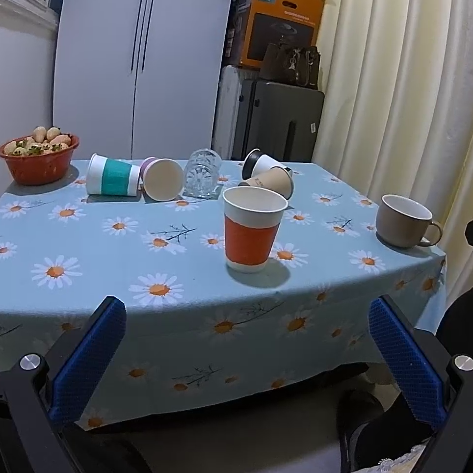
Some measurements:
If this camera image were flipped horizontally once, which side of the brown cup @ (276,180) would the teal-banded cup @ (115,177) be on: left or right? right
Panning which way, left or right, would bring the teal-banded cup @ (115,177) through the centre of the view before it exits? left
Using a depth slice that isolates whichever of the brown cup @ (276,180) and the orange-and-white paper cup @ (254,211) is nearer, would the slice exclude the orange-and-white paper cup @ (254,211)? no
